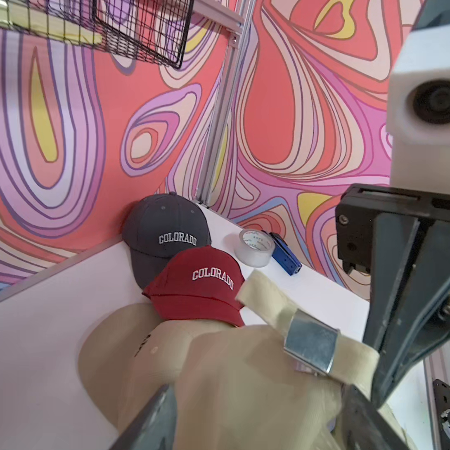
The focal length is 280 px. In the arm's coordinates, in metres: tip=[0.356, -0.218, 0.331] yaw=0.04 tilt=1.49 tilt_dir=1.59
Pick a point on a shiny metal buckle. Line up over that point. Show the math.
Shiny metal buckle: at (311, 347)
Where the gripper would land: below the image
Gap right in the image ≈ 0.020 m
Gap up in the image ≈ 0.018 m
Image right, in the arm's axes = (cos(yaw), sin(yaw)) = (cos(0.04), sin(0.04)) = (0.999, 0.040)
Image up, in the arm's axes = (-sin(yaw), cos(yaw)) = (-0.040, 0.999)
Move = gap right × image right + gap up × image up = 0.020 × (0.999, 0.040) + 0.018 × (-0.040, 0.999) = (0.019, 0.019) m
Target = tip + move = (0.356, -0.218) + (0.019, 0.019) = (0.375, -0.199) m
Distance to move = √(0.019² + 0.019²) = 0.027 m
Already lined up (within 0.02 m)? 0.027 ≥ 0.02, so no
